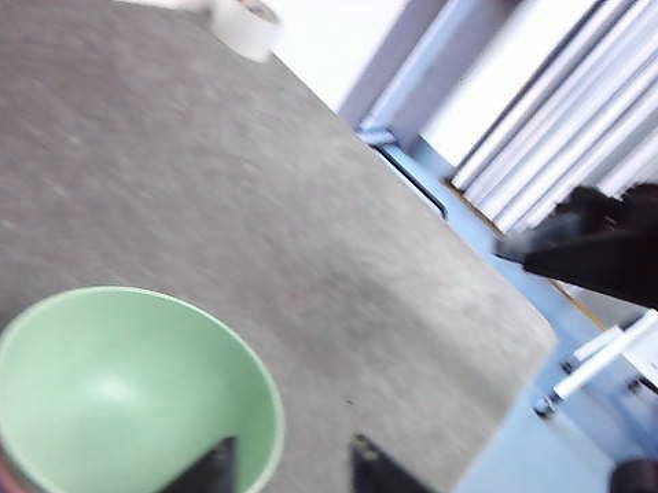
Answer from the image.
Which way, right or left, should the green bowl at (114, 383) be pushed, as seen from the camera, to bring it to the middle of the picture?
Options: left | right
right

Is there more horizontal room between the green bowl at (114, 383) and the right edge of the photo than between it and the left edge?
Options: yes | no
yes

